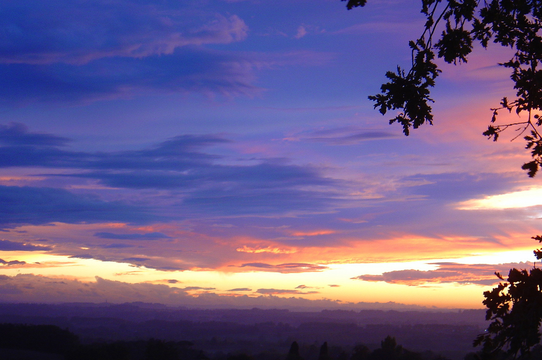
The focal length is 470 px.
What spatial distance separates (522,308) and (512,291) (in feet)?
1.33

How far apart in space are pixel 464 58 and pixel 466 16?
40.7 inches

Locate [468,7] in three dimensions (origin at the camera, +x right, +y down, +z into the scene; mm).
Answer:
(4944, -4305, 11826)

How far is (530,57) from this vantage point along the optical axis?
12.0m

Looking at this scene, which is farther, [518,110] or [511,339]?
[518,110]

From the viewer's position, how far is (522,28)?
12.1 metres

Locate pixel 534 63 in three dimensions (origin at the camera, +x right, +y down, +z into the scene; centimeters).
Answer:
(665, -293, 1192)

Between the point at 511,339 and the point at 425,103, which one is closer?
the point at 511,339

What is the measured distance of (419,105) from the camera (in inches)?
441

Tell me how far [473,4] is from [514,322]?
7771 mm

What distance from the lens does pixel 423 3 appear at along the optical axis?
11867 millimetres

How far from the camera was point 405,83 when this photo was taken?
36.2 ft

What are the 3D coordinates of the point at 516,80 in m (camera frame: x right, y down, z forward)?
(6.44, -2.61, 12.39)

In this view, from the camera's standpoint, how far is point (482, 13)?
12180 millimetres

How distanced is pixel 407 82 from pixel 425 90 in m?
0.49

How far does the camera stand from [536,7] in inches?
465

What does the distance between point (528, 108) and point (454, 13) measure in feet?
10.2

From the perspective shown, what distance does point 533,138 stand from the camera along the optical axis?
11954 mm

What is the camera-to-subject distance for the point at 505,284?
32.8 ft

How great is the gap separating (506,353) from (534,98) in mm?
6461
